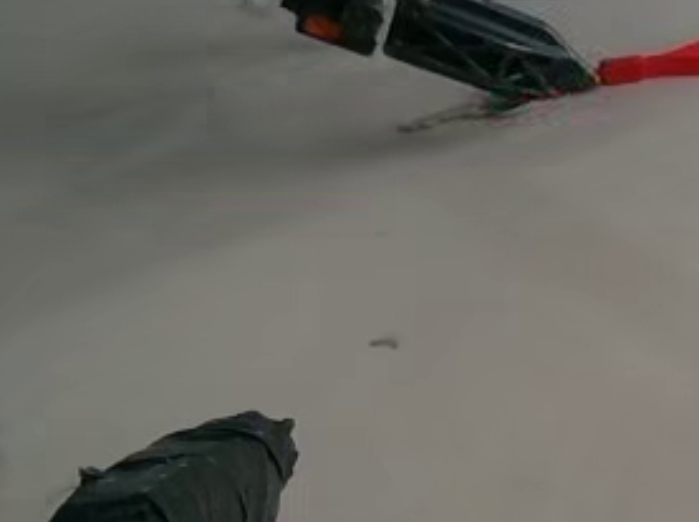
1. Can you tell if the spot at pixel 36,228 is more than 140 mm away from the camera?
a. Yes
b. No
a
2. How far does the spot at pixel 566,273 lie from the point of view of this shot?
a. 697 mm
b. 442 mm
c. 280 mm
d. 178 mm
c
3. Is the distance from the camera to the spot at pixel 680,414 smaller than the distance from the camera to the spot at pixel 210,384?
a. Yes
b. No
a
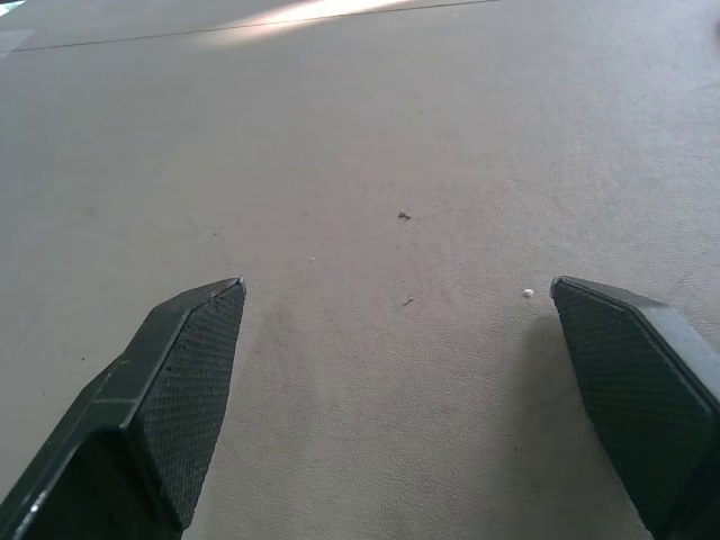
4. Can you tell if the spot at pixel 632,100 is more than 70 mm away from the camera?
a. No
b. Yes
b
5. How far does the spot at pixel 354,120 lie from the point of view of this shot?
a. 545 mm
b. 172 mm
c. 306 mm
b
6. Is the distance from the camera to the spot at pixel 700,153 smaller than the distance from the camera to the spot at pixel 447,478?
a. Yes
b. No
b
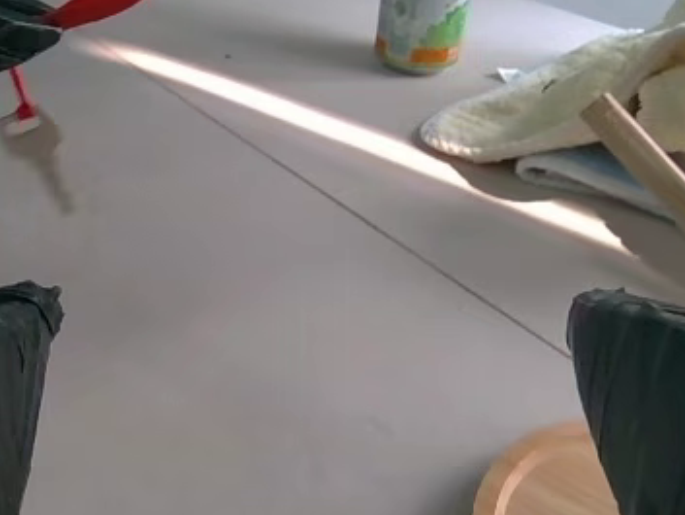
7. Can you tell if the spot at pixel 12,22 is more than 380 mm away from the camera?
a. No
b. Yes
a
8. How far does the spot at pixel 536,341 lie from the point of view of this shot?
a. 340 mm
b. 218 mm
a
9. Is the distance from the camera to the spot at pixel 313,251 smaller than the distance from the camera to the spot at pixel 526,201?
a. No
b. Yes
b
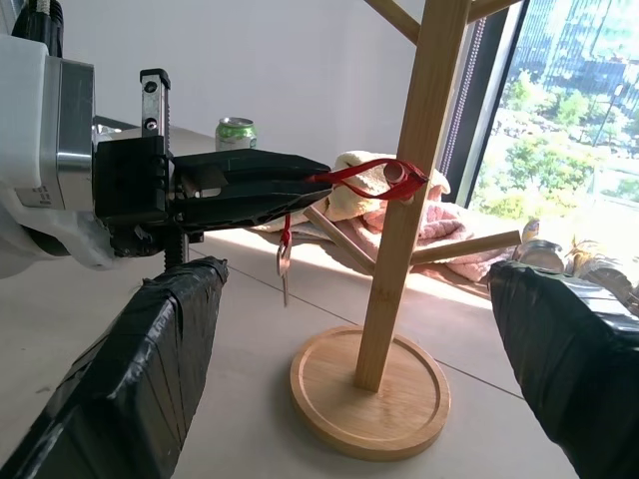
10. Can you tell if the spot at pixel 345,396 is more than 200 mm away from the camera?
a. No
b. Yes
b
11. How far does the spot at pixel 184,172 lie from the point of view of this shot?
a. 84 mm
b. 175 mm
b
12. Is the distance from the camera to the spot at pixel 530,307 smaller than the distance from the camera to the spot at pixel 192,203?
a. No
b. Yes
b
